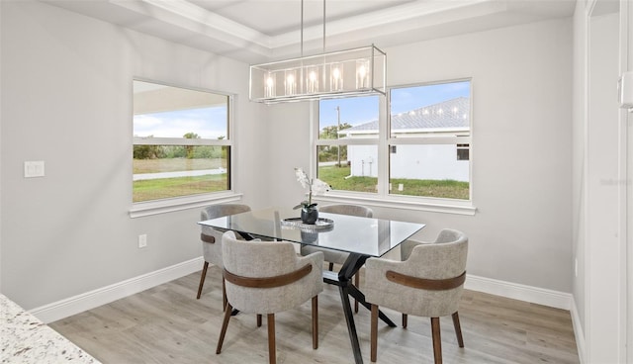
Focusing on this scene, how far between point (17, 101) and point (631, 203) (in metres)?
3.76

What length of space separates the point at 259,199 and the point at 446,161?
2481 millimetres

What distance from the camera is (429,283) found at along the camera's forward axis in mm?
2123

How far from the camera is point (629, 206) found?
1457mm

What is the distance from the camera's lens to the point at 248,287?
2160 mm

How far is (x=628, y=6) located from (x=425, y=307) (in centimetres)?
170

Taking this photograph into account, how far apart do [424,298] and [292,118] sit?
3.20 m

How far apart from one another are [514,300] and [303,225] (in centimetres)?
212

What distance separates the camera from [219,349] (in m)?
2.42

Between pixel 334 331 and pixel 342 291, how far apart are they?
0.42m

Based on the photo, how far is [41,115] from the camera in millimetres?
2783

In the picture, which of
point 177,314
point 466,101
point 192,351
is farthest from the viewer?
point 466,101

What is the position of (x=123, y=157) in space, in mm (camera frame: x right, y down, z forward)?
(-1831, -229, 3375)

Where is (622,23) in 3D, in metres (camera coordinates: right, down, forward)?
(1.17, -0.61, 1.37)

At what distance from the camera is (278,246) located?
2135 mm

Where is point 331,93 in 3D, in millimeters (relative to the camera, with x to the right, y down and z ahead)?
(114, -658, 2650)

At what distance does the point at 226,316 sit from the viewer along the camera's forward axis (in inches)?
94.3

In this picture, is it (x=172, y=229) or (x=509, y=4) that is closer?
(x=509, y=4)

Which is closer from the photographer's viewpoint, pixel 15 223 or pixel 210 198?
pixel 15 223

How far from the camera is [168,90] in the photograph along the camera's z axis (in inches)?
150

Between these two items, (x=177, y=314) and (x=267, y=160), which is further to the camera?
(x=267, y=160)

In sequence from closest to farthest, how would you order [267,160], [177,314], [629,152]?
[629,152] → [177,314] → [267,160]

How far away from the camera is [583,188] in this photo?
2.37 m
